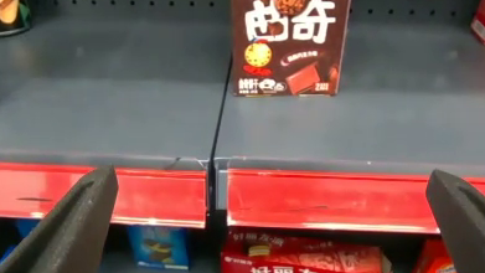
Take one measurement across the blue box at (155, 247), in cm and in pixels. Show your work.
Real size ≈ 9.1 cm
Opposite edges: (133, 247), (186, 247)
Size in the image = 186 - 133 = 53 px
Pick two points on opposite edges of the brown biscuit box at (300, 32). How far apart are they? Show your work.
Real size ≈ 8.3 cm
Opposite edges: (233, 32), (345, 32)
Size in the image = 345 - 233 = 112 px
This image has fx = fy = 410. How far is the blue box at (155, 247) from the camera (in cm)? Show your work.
Depth = focal length * real size / size in the image = 410 * 9.1 / 53 = 70.4 cm
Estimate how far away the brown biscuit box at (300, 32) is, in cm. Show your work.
Depth = focal length * real size / size in the image = 410 * 8.3 / 112 = 30.4 cm
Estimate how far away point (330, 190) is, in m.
0.267
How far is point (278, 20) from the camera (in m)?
0.295
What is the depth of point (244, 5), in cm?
29.0
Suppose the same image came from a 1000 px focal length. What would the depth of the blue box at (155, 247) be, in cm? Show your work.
Depth = focal length * real size / size in the image = 1000 * 9.1 / 53 = 171.7 cm
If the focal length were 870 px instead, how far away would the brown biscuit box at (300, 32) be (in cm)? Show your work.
Depth = focal length * real size / size in the image = 870 * 8.3 / 112 = 64.5 cm
